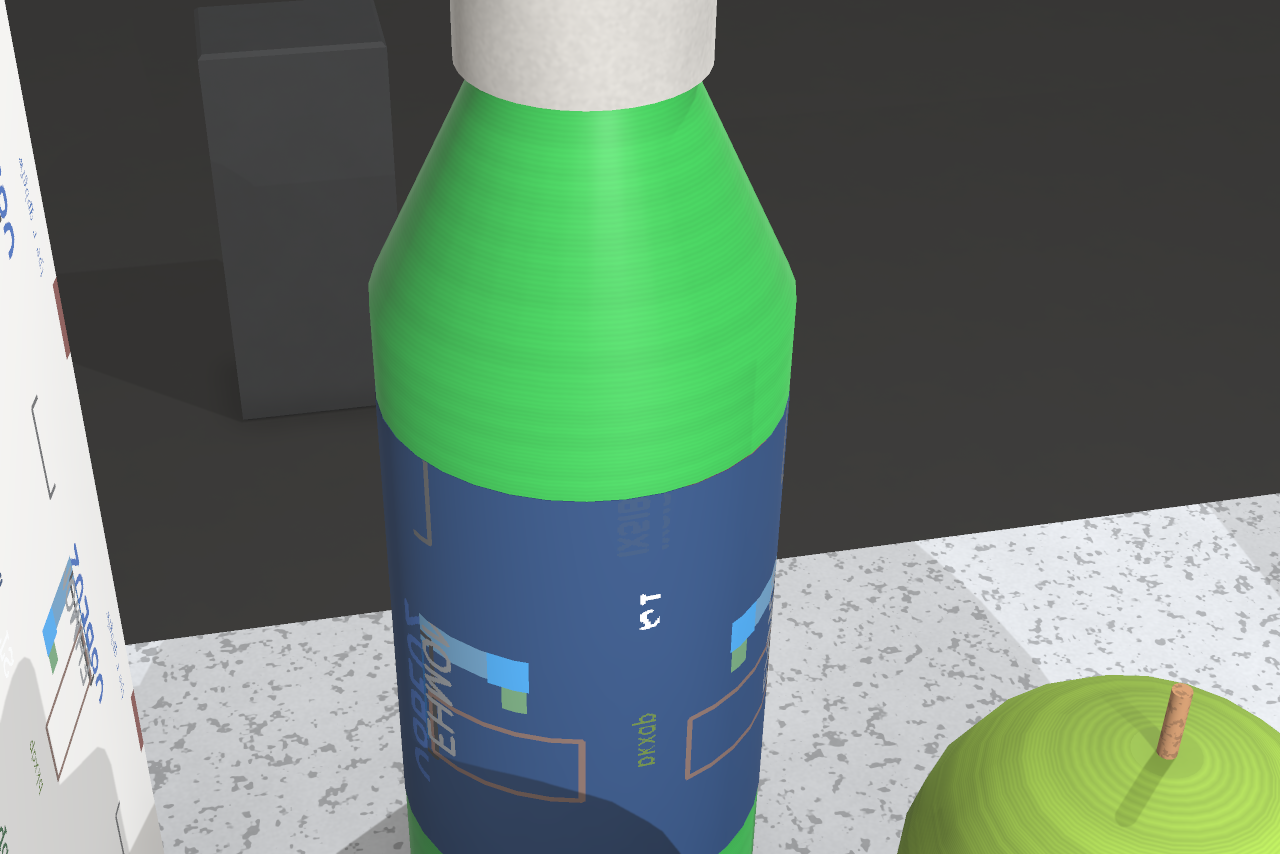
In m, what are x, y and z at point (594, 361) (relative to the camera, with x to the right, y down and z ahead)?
(-0.005, -0.007, 0.206)

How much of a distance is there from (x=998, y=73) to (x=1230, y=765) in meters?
2.446

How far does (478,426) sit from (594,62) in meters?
0.044

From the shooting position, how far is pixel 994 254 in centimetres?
215.3

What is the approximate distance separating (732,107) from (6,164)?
231.3 cm

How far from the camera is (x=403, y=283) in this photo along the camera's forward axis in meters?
0.216

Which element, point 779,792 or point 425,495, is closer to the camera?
point 425,495

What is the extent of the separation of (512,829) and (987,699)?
10.2 cm

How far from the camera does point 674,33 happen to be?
0.198 m

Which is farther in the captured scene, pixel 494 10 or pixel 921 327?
pixel 921 327

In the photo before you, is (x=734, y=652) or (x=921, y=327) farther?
(x=921, y=327)

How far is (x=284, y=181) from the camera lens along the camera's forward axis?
170.5 centimetres

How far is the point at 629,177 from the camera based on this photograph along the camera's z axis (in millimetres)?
204

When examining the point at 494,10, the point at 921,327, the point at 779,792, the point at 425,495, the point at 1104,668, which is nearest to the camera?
the point at 494,10

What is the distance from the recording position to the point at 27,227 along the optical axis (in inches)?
7.95

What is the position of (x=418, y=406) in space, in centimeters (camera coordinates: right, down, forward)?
(-2.6, -0.2, 21.7)

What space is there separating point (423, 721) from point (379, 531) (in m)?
1.473

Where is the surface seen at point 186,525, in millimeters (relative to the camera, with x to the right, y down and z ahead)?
(-420, 91, 1708)

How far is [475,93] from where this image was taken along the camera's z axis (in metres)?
0.208

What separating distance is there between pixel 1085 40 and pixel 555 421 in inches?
102.74

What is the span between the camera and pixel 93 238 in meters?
2.143

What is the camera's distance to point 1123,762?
222 mm

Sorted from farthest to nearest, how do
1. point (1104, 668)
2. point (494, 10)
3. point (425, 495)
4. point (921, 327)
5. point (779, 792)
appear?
1. point (921, 327)
2. point (1104, 668)
3. point (779, 792)
4. point (425, 495)
5. point (494, 10)
